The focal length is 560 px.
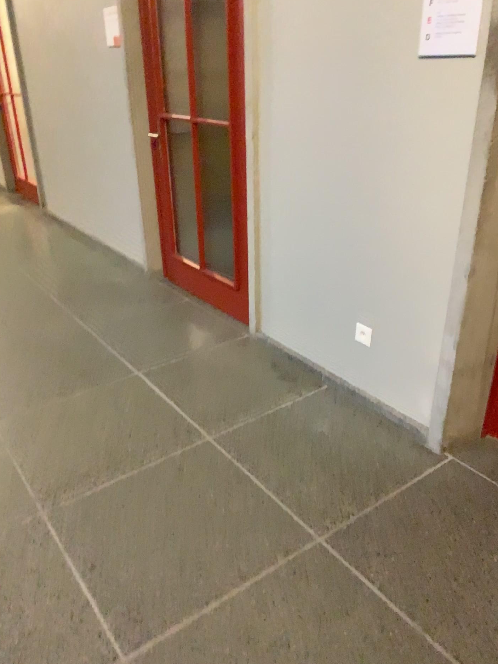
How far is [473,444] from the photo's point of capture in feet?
7.35

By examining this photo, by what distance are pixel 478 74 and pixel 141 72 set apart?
2.36 meters

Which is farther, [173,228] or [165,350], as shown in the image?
[173,228]

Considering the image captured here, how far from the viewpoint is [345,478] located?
6.90 ft

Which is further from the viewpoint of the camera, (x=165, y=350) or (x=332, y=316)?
(x=165, y=350)

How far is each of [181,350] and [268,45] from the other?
154 centimetres

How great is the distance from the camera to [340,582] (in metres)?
1.69

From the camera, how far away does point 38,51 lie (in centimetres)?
475

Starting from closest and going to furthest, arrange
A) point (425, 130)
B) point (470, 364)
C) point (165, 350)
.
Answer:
point (425, 130) → point (470, 364) → point (165, 350)

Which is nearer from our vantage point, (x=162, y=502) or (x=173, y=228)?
(x=162, y=502)

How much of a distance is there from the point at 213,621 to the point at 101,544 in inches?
18.6

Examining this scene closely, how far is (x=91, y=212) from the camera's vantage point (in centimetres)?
479

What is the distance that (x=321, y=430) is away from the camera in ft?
7.82

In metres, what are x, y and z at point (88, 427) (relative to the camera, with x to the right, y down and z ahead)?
(-0.69, 0.41, 2.42)

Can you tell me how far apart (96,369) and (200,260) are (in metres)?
1.34

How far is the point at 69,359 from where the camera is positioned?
118 inches

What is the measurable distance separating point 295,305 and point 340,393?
19.0 inches

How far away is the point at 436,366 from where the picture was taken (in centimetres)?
210

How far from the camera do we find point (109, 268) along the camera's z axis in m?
4.29

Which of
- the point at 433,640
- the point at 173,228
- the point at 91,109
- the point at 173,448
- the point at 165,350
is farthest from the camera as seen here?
the point at 91,109

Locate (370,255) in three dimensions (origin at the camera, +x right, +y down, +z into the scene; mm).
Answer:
(489, -310, 2270)

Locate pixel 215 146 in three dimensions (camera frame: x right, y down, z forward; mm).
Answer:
(-229, -1283, 3877)

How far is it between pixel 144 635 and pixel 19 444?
1.09 metres
